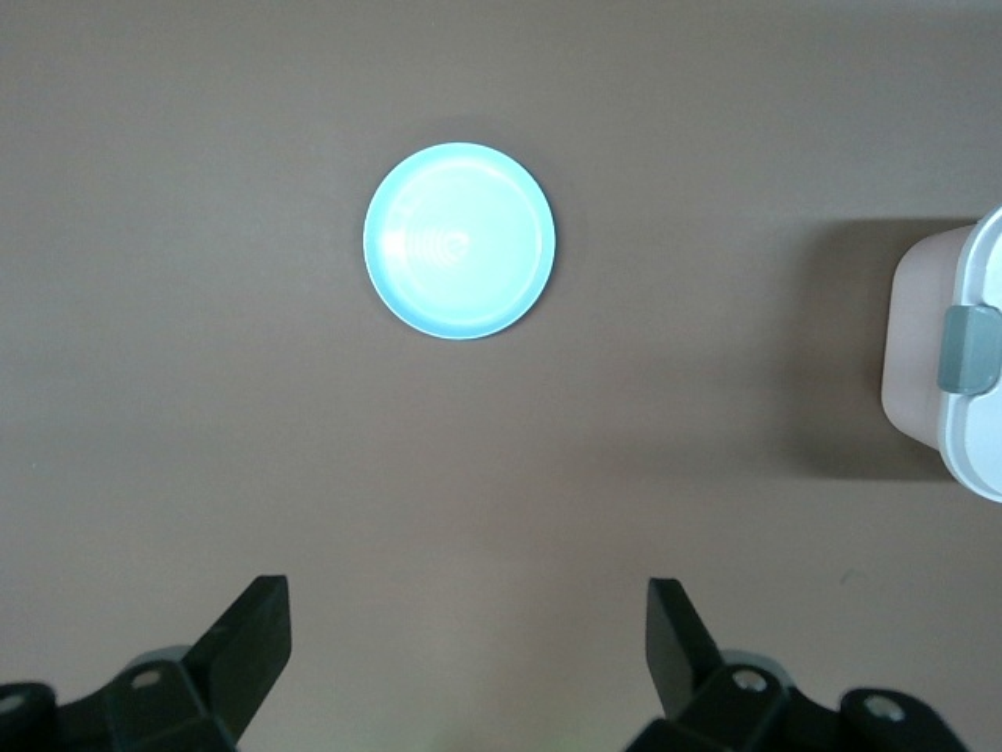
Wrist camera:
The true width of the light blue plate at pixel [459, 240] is 18.3 cm.
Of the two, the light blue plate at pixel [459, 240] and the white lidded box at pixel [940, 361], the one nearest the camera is the white lidded box.
